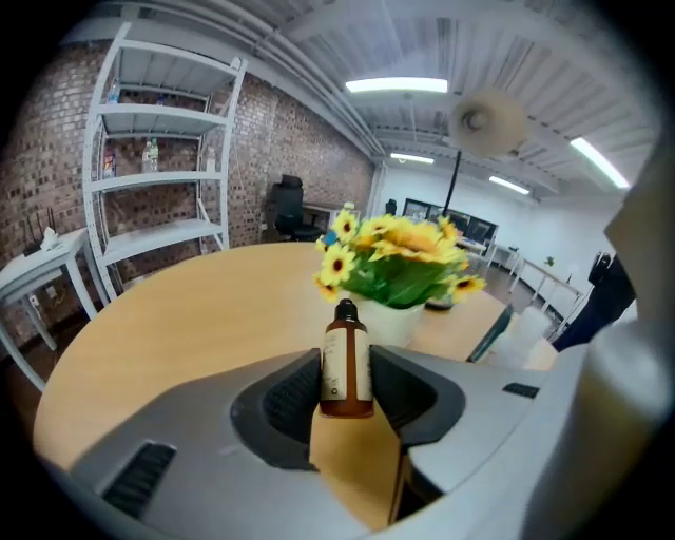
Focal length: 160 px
[request] Which is nearer in depth, point (243,156) or the small brown bottle? Write not visible for anything that's not in the picture.
[reply] The small brown bottle.
[request] Find the depth of point (269,336). Report lengths in centimetres.
[reply] Around 19.8 cm.
